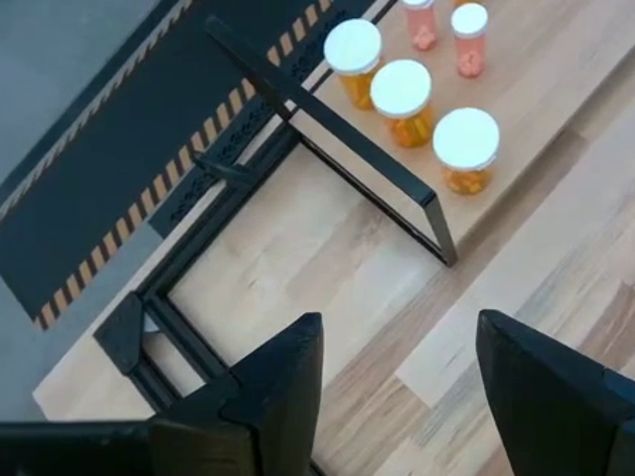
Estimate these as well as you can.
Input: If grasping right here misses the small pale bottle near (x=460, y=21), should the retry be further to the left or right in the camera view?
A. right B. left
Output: A. right
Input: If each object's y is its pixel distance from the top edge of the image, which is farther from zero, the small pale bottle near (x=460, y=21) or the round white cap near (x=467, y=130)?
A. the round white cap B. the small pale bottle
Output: A. the round white cap
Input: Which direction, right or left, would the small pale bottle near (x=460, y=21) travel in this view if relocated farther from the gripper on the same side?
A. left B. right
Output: B. right
